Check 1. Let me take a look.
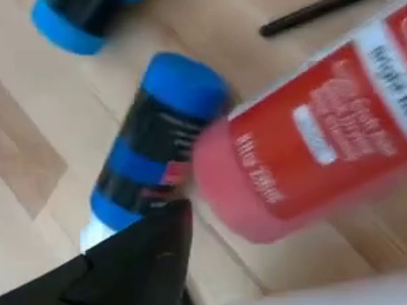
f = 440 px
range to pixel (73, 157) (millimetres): 249
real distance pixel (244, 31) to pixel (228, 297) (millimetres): 121
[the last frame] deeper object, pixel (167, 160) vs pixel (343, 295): pixel (167, 160)
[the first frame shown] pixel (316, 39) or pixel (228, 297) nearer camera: pixel (316, 39)
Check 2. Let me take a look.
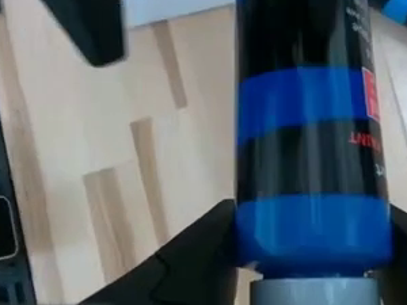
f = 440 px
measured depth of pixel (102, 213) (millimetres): 320
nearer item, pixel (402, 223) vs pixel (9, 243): pixel (402, 223)
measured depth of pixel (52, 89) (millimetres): 336
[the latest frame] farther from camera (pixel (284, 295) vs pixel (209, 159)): pixel (209, 159)
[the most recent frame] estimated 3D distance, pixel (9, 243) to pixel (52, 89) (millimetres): 111
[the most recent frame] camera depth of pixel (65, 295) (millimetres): 325
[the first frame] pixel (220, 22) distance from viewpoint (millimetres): 193
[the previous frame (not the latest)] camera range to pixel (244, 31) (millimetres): 187
